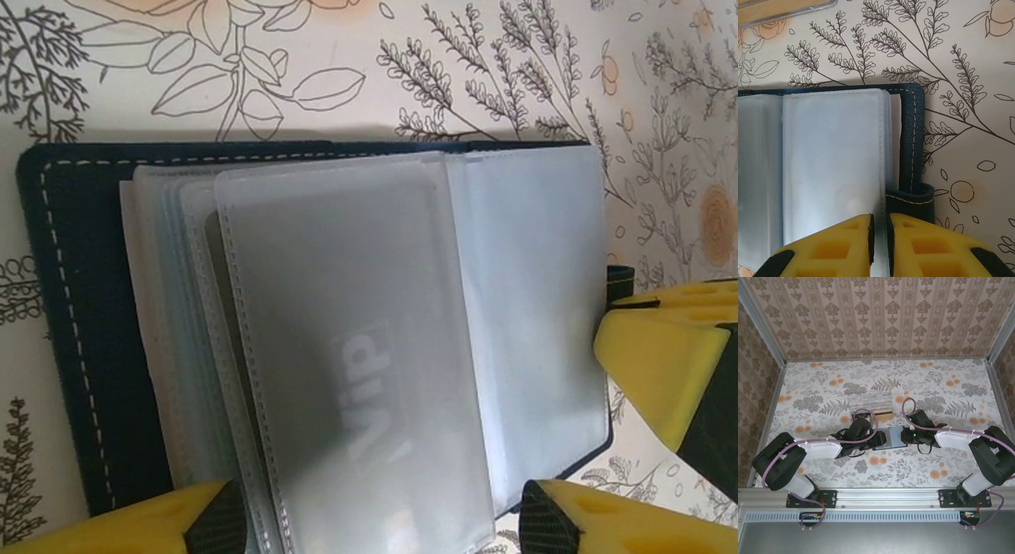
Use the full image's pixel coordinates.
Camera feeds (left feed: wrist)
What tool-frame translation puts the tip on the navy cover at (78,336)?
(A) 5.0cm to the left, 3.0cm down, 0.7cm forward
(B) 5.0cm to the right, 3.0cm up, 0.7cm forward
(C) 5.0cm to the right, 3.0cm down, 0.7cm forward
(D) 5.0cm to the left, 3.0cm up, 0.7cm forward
D

